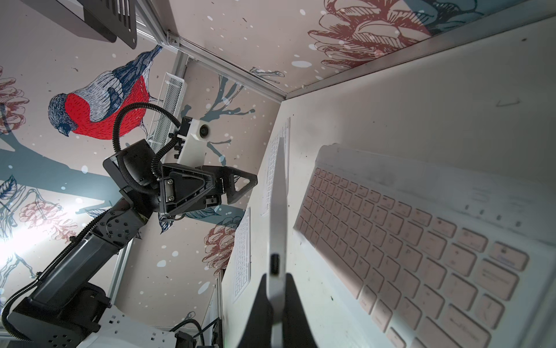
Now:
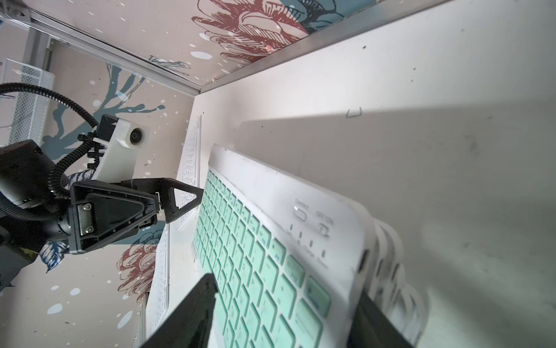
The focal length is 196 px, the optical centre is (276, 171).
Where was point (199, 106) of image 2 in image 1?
[286, 110]
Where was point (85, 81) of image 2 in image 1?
[203, 89]
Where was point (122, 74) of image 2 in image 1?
[228, 83]
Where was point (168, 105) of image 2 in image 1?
[257, 109]
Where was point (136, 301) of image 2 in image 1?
[213, 274]
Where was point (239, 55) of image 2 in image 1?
[341, 61]
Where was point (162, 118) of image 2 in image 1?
[252, 120]
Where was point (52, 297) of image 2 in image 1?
[161, 254]
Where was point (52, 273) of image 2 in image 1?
[164, 234]
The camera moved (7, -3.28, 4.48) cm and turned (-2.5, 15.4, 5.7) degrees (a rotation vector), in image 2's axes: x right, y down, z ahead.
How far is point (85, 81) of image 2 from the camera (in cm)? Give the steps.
Match in image 1: (203, 89)
Lens distortion: small, but non-square pixels can throw off triangulation
Estimated depth ≈ 54.0 cm
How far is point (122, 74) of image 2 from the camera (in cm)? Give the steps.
Match in image 1: (228, 83)
Lens distortion: small, but non-square pixels can throw off triangulation
Estimated depth ≈ 57.9 cm
